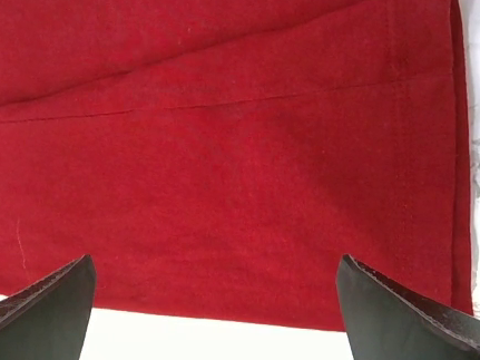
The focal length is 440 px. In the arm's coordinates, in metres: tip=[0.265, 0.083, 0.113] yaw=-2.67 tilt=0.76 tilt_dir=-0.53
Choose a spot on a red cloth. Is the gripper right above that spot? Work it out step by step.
Red cloth: at (217, 118)
Where the gripper would land: (300, 207)
Gap right in the image ≈ -0.047 m
Gap up in the image ≈ 0.046 m
Image right, in the arm's axes = (cos(yaw), sin(yaw)) = (cos(-2.67), sin(-2.67)) = (-0.891, -0.454)
Image up, in the arm's axes = (-sin(yaw), cos(yaw)) = (0.454, -0.891)
Move = gap right × image right + gap up × image up = -0.047 × (-0.891, -0.454) + 0.046 × (0.454, -0.891) = (0.063, -0.020) m
Goal = tip + move = (0.265, 0.083) + (0.063, -0.020) = (0.328, 0.063) m
Distance to move = √(0.063² + (-0.020)²) = 0.066 m
Lined up (within 0.02 m)? 0.066 ≥ 0.02, so no
